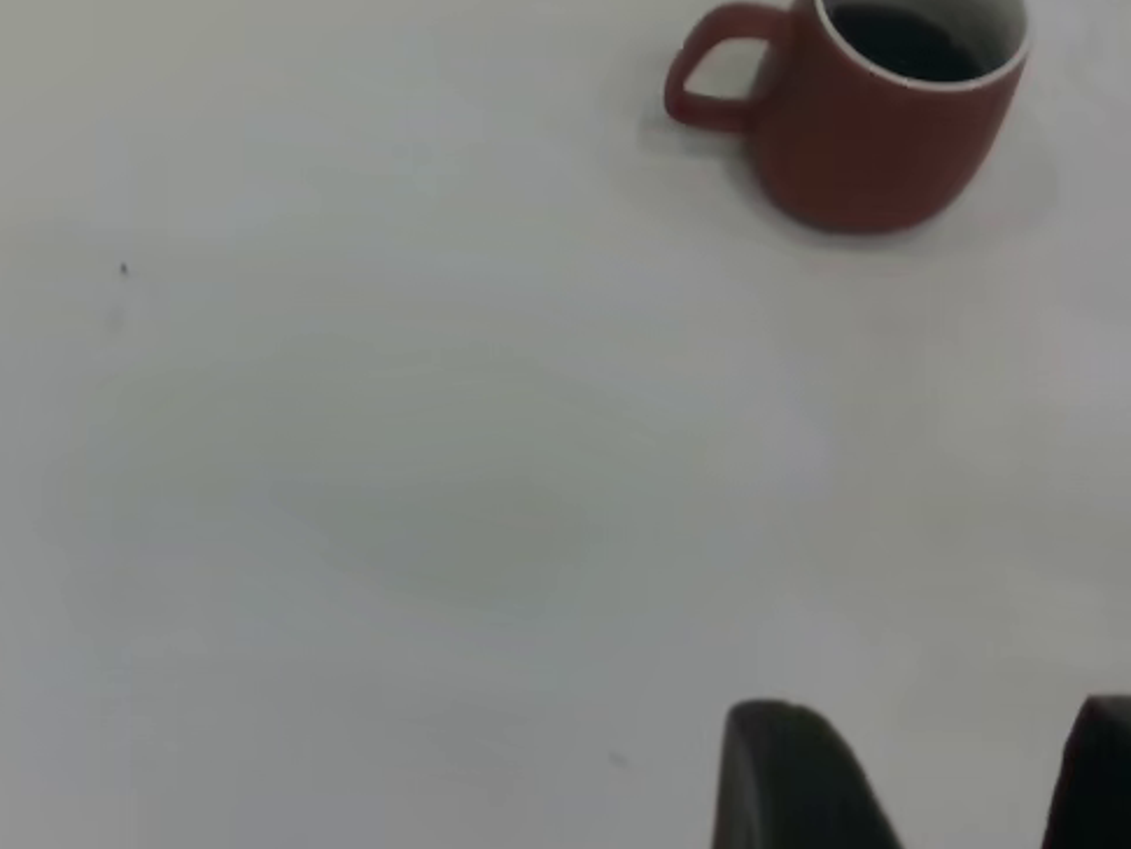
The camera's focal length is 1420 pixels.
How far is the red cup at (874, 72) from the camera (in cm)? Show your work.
Physical span ≈ 9.2 cm
Edge pixels: (793, 4), (981, 161)
Span in pixels = √((981 − 793)² + (161 − 4)²) = 245 px
Distance = focal length × physical span / span in pixels = 1420 × 9.2 / 245 = 53.3 cm
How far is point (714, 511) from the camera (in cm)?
51.0
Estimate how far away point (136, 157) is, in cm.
57.5
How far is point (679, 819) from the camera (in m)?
0.46
